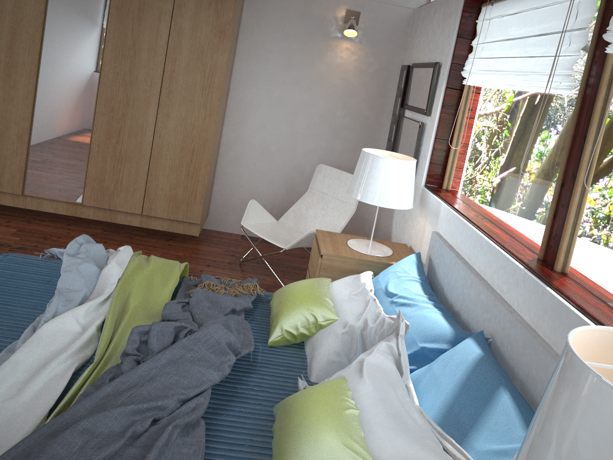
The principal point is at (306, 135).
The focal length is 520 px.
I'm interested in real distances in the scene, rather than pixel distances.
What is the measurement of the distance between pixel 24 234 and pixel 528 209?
3326mm

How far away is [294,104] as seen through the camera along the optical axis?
14.7ft

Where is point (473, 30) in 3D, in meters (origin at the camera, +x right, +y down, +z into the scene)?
(1.05, -0.66, 3.28)

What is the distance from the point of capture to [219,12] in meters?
3.76

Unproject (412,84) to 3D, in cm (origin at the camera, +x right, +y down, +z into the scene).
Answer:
(80, -39, 395)

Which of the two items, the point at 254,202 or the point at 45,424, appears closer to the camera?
the point at 45,424

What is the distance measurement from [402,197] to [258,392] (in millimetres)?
1407

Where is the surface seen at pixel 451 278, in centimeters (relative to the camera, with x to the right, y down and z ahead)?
(71, 70, 256)

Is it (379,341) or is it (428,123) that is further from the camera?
(428,123)

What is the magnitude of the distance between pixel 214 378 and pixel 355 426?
1.67ft

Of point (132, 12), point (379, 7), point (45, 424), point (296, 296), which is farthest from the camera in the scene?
point (379, 7)

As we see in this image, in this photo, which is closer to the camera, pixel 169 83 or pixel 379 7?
pixel 169 83

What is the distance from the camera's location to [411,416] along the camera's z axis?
1.56m

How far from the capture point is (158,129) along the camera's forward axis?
3840 mm

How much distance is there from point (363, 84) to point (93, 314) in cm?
294

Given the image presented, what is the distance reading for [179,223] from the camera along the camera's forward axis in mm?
3971

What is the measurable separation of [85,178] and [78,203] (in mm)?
215

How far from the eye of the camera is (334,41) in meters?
4.42

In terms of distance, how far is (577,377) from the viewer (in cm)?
86

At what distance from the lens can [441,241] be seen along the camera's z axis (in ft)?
9.13

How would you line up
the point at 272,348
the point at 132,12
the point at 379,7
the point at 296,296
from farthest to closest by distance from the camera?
1. the point at 379,7
2. the point at 132,12
3. the point at 296,296
4. the point at 272,348

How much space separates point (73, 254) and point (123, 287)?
457 millimetres

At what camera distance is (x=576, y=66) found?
2.12m
